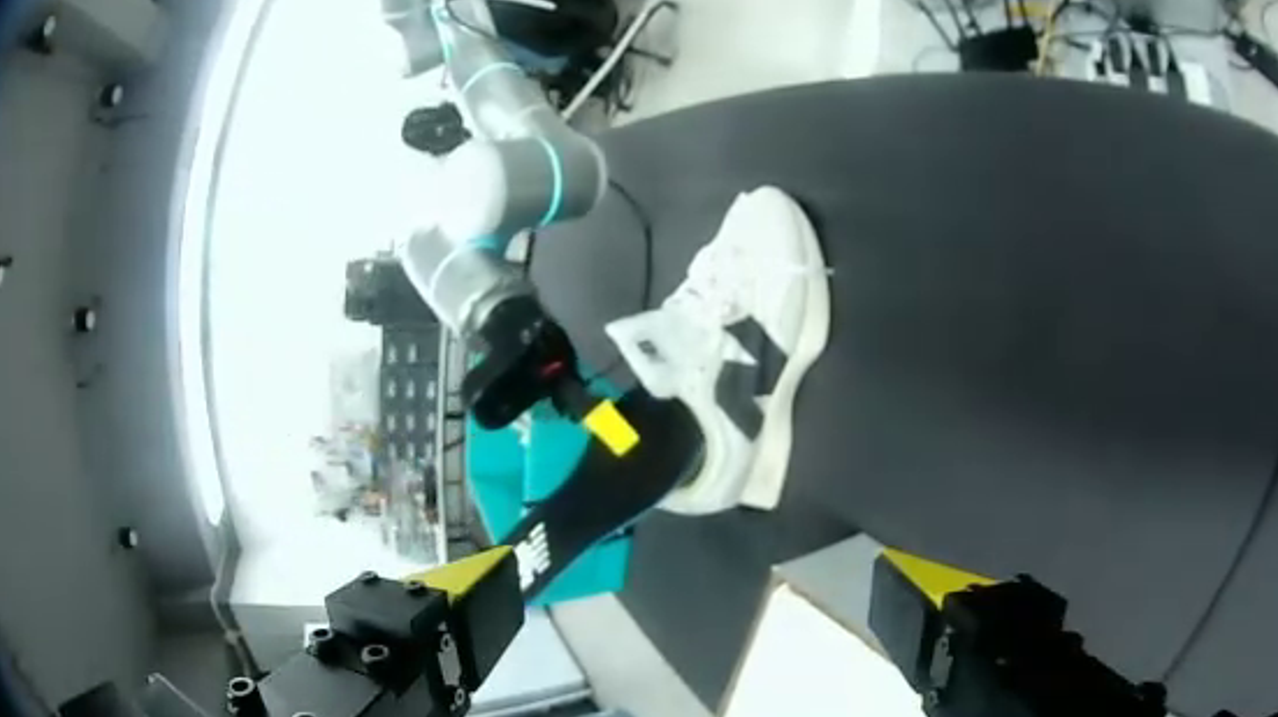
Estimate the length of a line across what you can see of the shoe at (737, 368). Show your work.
True size ≈ 23.2 cm
Edges: (701, 250), (779, 502)
Apparent size = √((779 − 701)² + (502 − 250)²) = 264 px
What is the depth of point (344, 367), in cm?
248.3
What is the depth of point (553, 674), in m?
2.666
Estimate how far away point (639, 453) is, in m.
0.380
